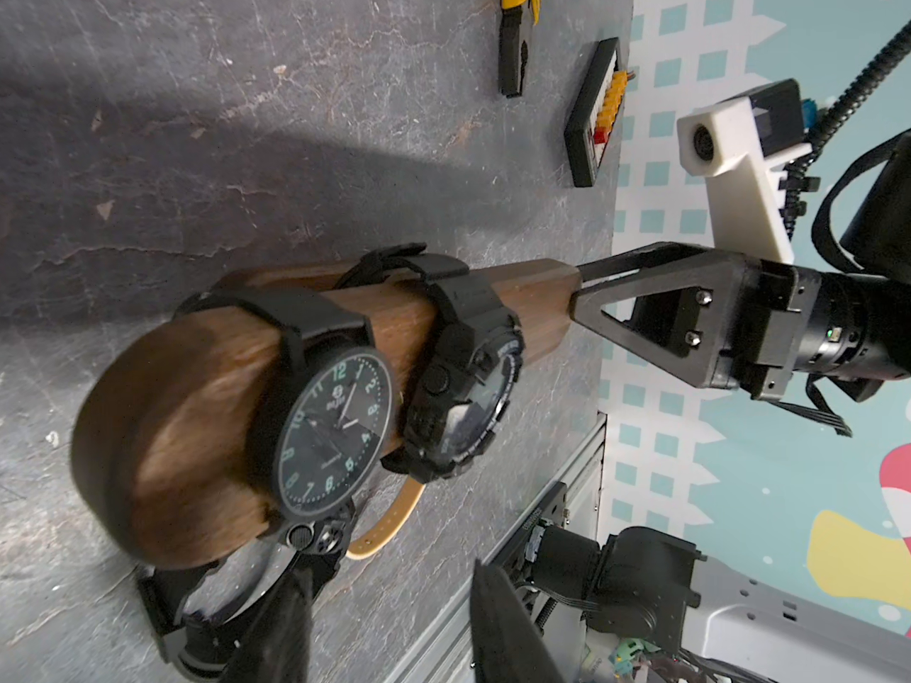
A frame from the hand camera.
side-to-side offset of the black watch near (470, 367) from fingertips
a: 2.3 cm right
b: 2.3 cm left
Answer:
a: 2.3 cm right
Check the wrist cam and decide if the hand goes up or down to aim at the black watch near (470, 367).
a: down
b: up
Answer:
b: up
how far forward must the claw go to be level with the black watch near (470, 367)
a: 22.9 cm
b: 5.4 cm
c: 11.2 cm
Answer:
b: 5.4 cm
